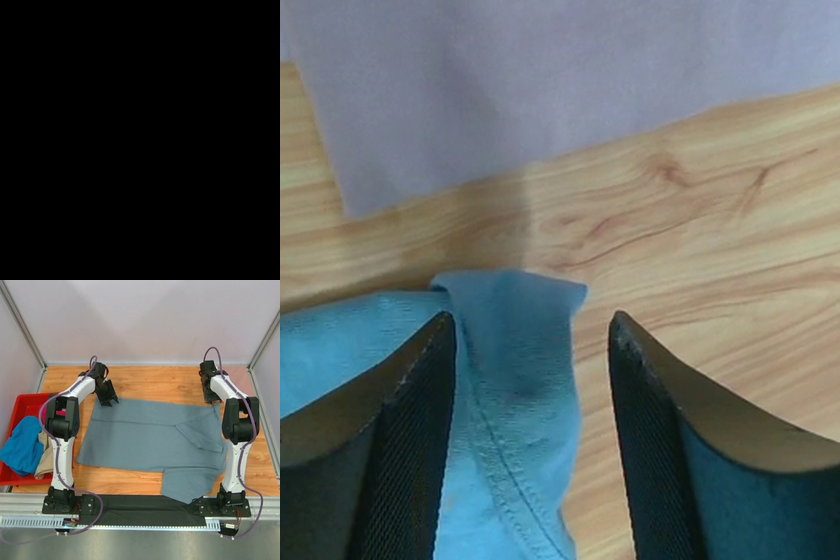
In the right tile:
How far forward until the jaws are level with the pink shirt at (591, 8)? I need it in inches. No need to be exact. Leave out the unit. 2
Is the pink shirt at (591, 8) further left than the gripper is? No
